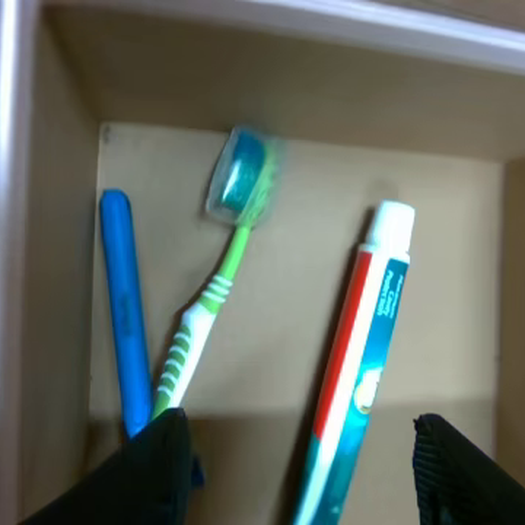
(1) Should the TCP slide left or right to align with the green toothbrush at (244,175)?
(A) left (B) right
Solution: A
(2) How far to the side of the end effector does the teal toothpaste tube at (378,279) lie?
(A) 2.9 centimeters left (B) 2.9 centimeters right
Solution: B
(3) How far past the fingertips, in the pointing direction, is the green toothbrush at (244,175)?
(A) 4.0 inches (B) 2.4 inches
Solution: A
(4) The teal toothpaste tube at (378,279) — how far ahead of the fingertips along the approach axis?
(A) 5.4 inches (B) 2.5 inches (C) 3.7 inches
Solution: C
